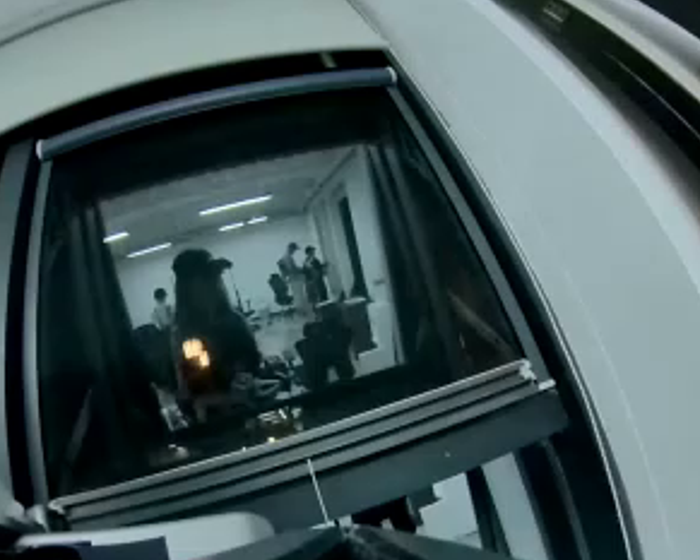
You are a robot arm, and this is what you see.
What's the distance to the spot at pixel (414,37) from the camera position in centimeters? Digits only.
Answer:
80.4
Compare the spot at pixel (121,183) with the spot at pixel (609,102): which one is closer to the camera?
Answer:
spot at pixel (609,102)
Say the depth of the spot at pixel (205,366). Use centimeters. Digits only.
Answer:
54.4
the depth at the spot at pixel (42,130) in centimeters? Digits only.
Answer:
69.9
